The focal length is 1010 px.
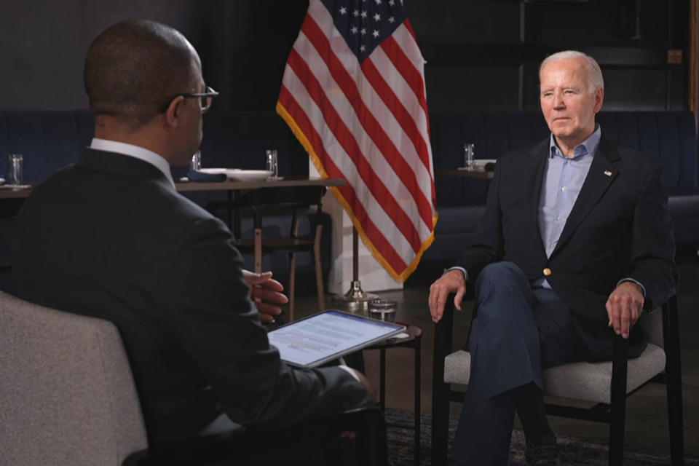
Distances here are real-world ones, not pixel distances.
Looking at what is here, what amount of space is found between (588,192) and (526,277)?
0.97 feet

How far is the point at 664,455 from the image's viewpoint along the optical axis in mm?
3193

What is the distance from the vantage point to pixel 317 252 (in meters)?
5.52

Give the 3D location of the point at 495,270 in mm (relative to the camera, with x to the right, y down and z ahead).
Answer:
(391, 100, 2713)

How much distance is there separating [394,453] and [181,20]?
14.3 ft

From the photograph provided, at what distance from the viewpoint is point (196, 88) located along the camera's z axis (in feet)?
5.19

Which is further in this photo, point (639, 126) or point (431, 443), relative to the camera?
point (639, 126)

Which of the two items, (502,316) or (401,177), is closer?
(502,316)

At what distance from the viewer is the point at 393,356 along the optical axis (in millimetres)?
4703

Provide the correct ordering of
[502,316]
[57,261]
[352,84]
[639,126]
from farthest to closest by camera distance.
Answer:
[639,126], [352,84], [502,316], [57,261]

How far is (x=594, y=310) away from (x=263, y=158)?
4183mm

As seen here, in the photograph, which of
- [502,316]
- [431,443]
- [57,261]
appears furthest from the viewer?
[431,443]

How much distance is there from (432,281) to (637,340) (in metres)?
4.13

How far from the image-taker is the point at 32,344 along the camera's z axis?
57.7 inches

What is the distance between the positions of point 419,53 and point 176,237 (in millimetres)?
4736

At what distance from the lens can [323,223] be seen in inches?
250

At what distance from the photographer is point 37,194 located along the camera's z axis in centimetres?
158

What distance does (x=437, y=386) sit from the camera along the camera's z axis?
2771mm

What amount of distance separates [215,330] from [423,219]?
4626mm

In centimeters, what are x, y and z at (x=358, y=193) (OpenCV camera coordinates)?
(5, -23, 594)

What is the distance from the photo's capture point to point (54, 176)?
62.5 inches

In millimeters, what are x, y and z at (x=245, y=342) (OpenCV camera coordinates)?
(-153, 161, 1489)

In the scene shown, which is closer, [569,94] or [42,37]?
[569,94]
